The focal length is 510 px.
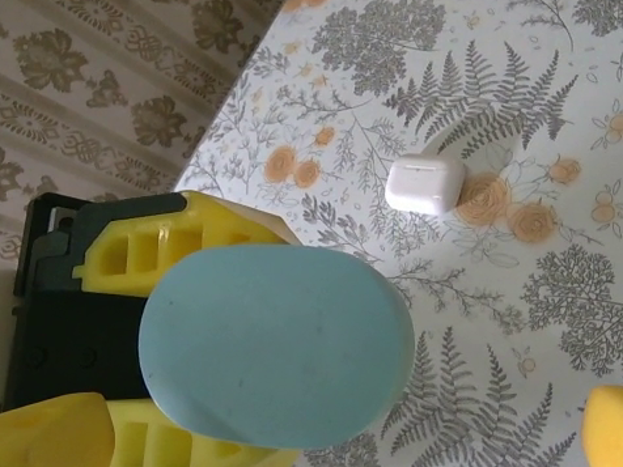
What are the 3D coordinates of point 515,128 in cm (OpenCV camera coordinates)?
(14.6, -7.5, 35.5)

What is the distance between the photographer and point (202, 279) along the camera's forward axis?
11.0cm

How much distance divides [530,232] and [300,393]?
0.272 m

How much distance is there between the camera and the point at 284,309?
0.101 meters

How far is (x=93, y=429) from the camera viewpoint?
0.302 feet

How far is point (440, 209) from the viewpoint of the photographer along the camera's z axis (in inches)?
14.13

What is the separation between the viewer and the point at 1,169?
57.2cm

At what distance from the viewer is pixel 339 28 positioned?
51.5 cm

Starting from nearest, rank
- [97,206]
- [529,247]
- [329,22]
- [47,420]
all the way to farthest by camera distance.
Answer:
1. [47,420]
2. [97,206]
3. [529,247]
4. [329,22]

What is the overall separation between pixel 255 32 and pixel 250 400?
2.140 ft

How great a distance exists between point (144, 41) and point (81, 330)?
52.2cm

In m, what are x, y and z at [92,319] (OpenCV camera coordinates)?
(-0.069, 0.027, 0.165)

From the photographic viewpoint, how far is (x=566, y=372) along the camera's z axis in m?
0.287

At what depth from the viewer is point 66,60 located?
56.2cm

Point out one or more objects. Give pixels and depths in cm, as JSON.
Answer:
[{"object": "light-blue oval charging case", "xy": [275, 345], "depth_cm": 10.0}]

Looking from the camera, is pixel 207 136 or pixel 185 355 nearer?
pixel 185 355

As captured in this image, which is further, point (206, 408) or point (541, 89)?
point (541, 89)

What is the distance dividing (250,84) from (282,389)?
0.526 meters
